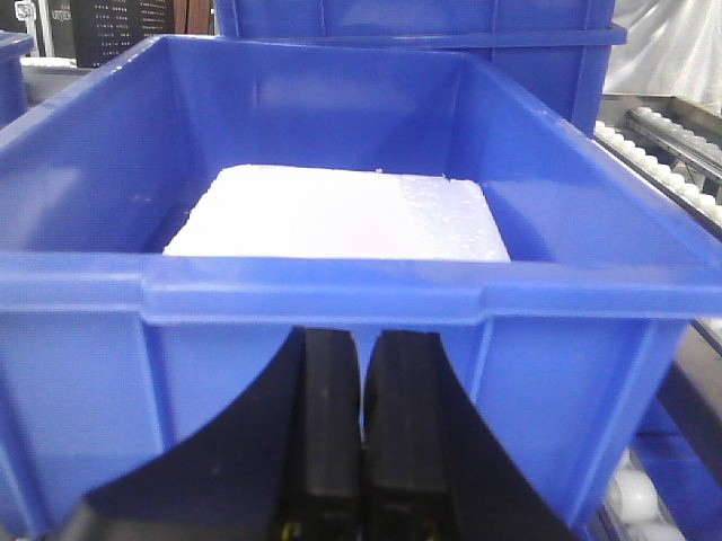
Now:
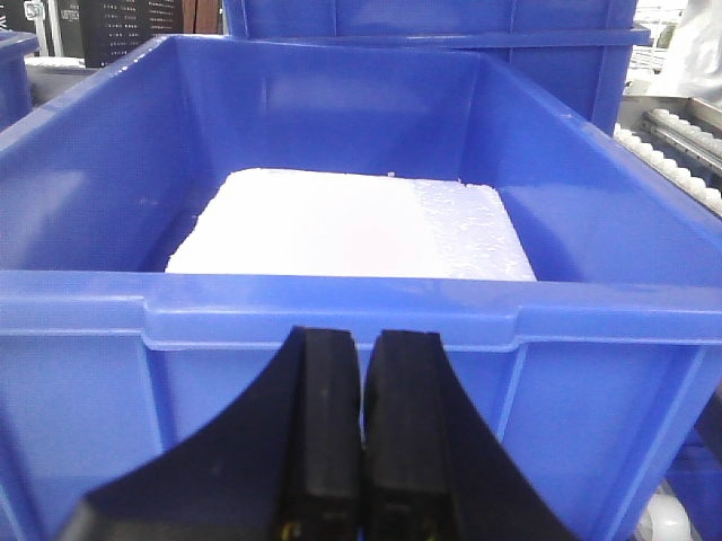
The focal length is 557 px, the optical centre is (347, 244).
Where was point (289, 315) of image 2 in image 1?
[277, 292]
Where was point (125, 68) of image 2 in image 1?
[120, 67]
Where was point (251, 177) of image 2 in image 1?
[242, 173]
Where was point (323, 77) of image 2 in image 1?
[312, 76]
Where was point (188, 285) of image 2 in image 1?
[184, 265]
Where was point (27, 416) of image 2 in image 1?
[31, 390]
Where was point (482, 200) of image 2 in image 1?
[464, 194]
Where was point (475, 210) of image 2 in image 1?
[458, 203]
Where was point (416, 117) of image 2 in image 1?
[403, 115]
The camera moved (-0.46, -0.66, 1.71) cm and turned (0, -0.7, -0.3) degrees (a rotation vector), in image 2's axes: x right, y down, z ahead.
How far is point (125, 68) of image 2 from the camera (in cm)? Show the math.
In image 1: (120, 67)
Lens distortion: small
Corrected for the turn = (120, 67) rotated by (0, 0.7, 0.3) degrees = (129, 67)
Shift in x = 129 − 125 = 4 px, too small to triangulate
Depth ≈ 44.5 cm
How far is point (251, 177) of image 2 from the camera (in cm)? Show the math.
In image 1: (242, 173)
Lens distortion: small
Corrected for the turn = (242, 173) rotated by (0, 0.7, 0.3) degrees = (249, 173)
Shift in y = 173 − 177 = -4 px, too small to triangulate
Depth ≈ 50.7 cm
